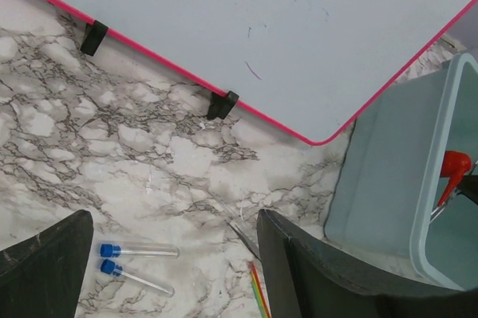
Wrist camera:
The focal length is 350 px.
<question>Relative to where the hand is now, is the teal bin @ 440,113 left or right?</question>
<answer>right</answer>
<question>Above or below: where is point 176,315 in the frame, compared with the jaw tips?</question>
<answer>below</answer>
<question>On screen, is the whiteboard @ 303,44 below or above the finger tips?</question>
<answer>above</answer>
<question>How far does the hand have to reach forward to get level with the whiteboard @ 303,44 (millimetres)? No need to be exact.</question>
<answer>approximately 244 millimetres</answer>
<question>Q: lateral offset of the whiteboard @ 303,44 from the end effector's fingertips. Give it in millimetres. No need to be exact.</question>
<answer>right 122 millimetres</answer>
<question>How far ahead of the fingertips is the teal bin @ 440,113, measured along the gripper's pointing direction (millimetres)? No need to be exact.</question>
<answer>approximately 234 millimetres</answer>
